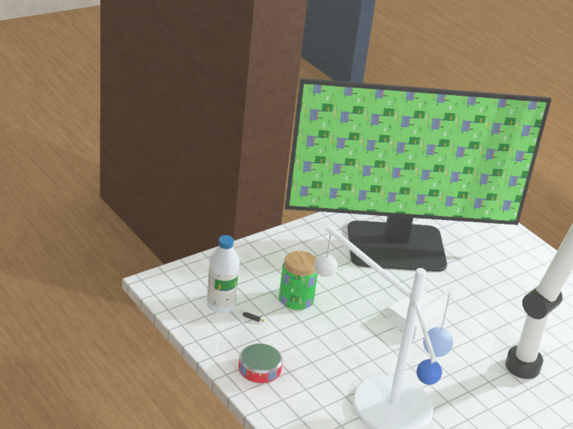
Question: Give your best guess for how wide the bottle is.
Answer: 0.06 m.

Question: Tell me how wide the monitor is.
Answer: 0.53 m.

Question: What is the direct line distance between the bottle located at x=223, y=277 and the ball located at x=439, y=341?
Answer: 0.47 m.

